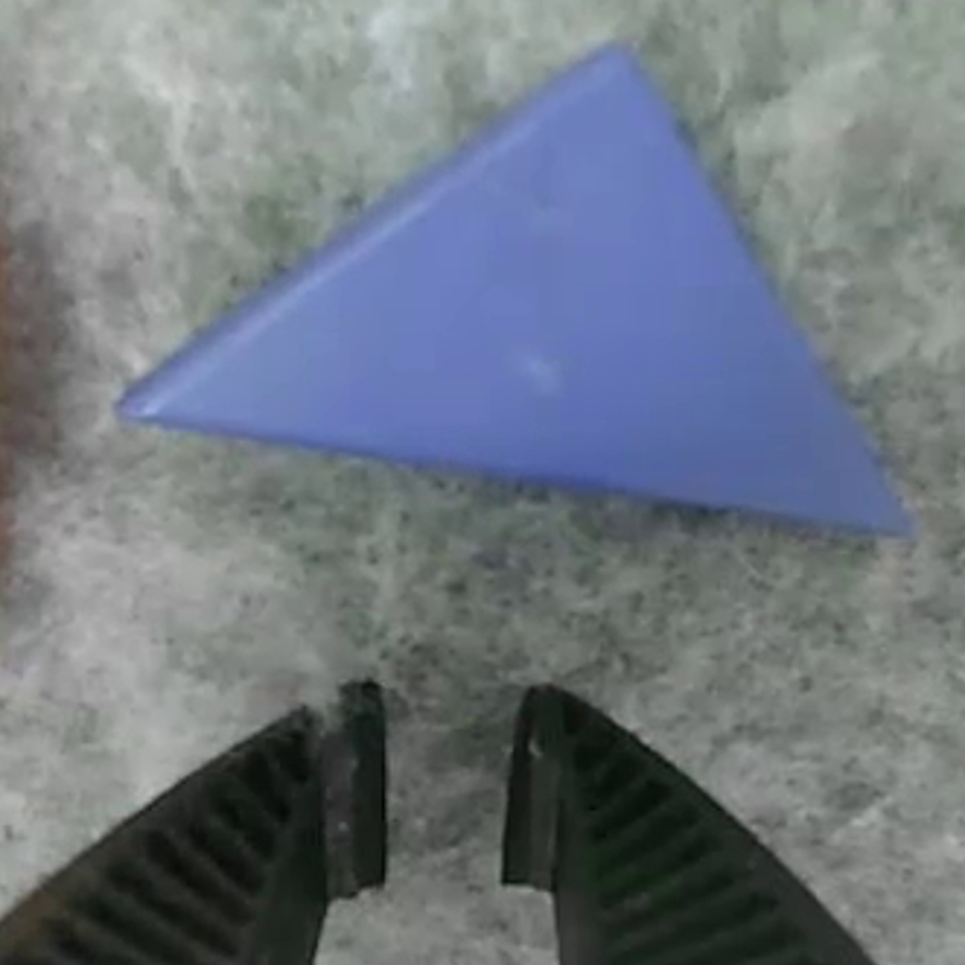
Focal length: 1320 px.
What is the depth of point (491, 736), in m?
0.124
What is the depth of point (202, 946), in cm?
9.3
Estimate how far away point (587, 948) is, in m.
0.094
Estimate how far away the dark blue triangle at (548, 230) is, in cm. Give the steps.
Physical size ≈ 3.1 cm
Opposite edges: (513, 476), (572, 69)
Size in the image = √((572 - 513)² + (476 - 69)²) = 411 px
Distance = focal length · physical size / size in the image = 1320 · 3.1 / 411 = 10.0 cm
